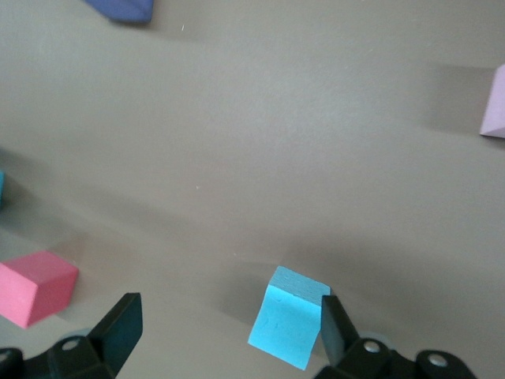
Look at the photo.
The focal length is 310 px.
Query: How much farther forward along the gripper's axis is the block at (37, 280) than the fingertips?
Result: Around 187mm to go.
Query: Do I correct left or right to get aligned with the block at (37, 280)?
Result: Left, as far as I can tell.
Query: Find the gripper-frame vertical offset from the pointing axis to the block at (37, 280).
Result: Move 68mm down.
